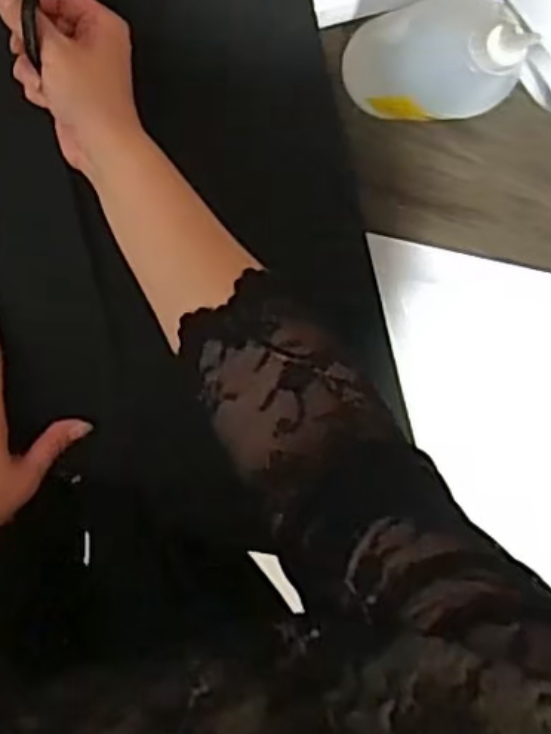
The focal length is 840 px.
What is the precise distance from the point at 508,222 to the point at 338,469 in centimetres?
32.7

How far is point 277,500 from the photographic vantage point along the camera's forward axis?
0.454 metres

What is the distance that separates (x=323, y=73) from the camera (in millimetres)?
587

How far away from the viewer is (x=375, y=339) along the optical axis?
2.145 feet

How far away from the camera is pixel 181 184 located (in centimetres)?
49.6

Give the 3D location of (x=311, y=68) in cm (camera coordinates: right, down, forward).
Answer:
(2.8, -21.1, 57.9)

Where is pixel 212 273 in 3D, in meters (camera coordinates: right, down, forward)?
(-0.035, -0.053, 0.474)

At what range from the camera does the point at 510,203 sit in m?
0.677

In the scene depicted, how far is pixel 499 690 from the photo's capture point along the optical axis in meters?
0.300

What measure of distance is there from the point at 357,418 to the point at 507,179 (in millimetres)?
306

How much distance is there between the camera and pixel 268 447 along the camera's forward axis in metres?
0.459

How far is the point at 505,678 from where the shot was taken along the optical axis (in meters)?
0.301

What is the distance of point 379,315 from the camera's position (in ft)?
2.154

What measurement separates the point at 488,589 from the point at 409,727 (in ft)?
0.234

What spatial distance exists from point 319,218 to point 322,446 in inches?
8.72

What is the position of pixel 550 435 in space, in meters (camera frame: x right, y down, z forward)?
(0.218, 0.047, 0.766)
